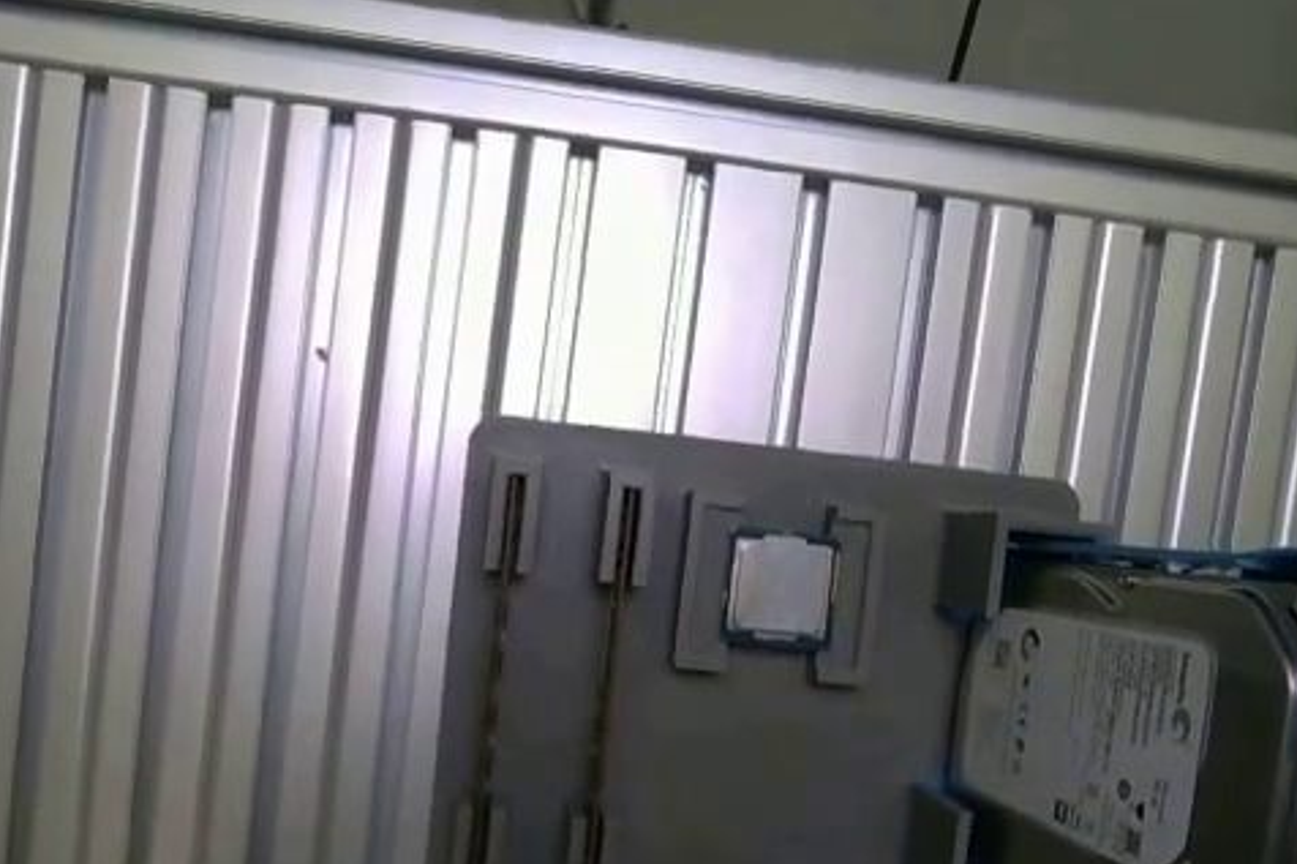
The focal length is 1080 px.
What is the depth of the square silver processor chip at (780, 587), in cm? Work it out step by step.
True size ~ 3.6 cm
Edge pixels: (775, 647), (786, 536)
Size in pixels = sqrt((786 - 775)**2 + (647 - 536)**2) = 112 px
Distance = focal length * true size / size in pixels = 1080 * 3.6 / 112 = 34.7 cm
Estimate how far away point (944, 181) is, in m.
0.36
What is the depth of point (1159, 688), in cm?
25.8
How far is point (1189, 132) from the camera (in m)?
0.36
